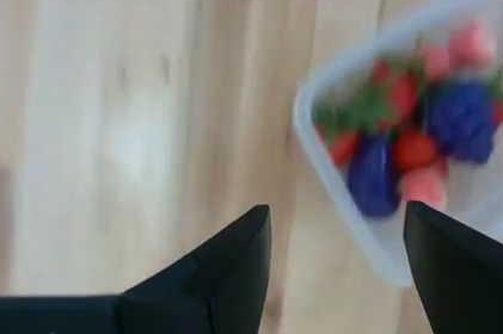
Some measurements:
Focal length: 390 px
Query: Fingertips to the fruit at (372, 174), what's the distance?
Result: 133 mm in a straight line.
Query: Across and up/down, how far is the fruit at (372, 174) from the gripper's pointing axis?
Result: Move the gripper 34 mm right and 38 mm down.
